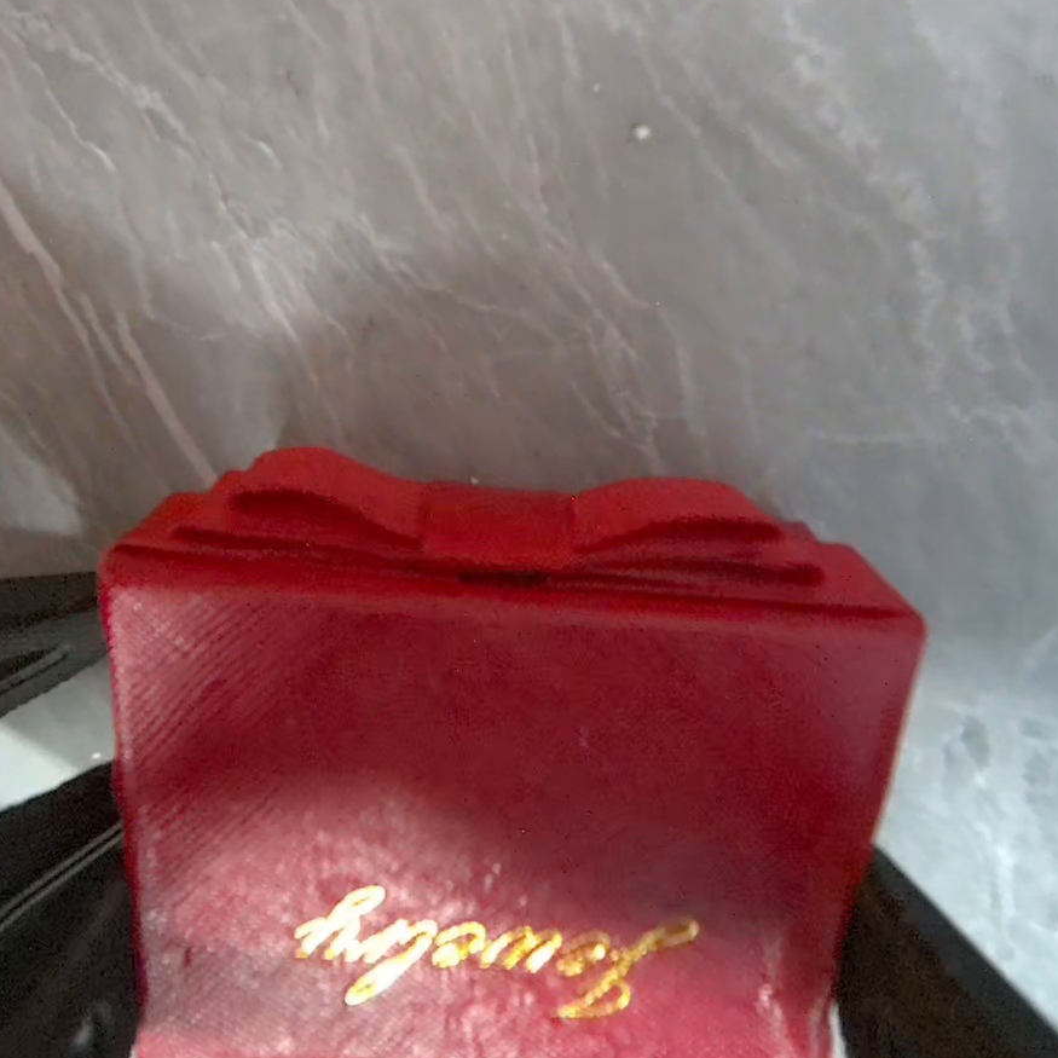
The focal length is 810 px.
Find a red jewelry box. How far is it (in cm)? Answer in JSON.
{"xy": [508, 735], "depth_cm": 8.5}
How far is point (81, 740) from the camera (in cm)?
14.4
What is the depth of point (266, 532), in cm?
8.7
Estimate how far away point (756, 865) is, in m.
0.09
